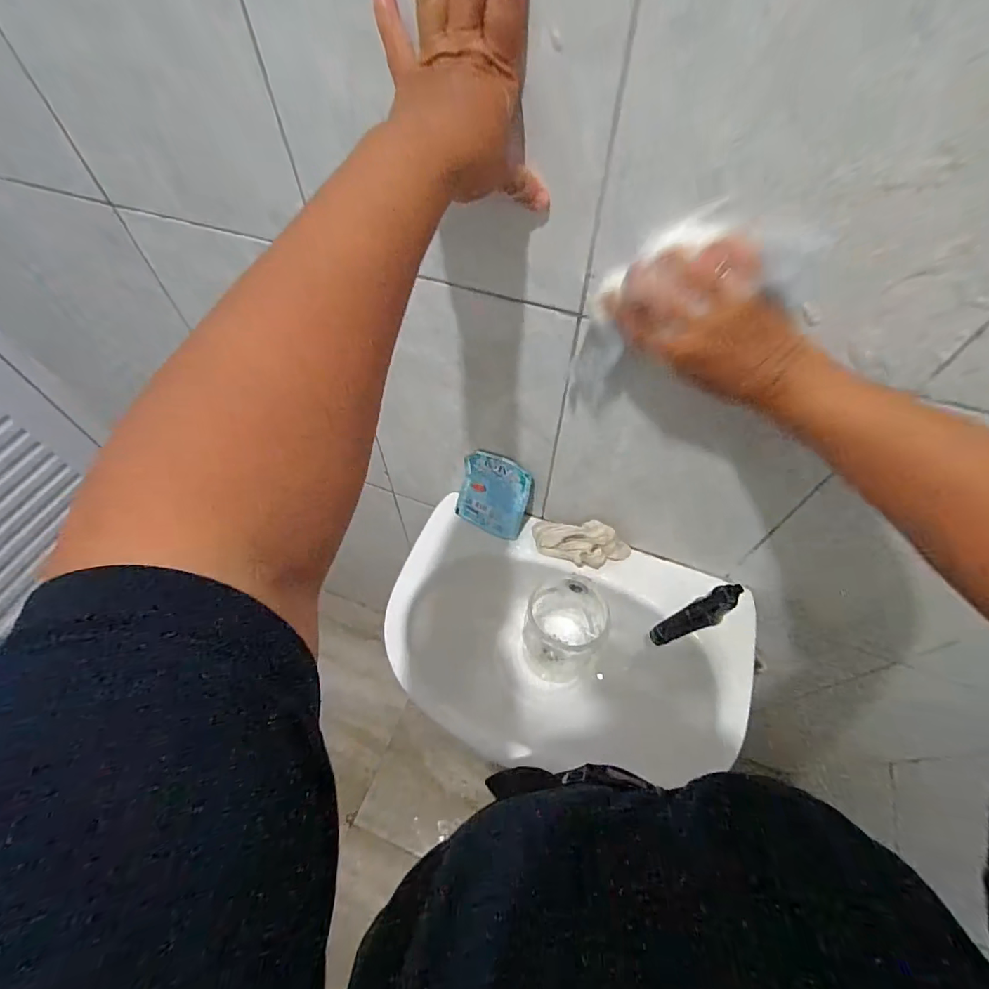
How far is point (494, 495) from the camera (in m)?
0.61
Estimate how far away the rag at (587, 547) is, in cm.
60.3
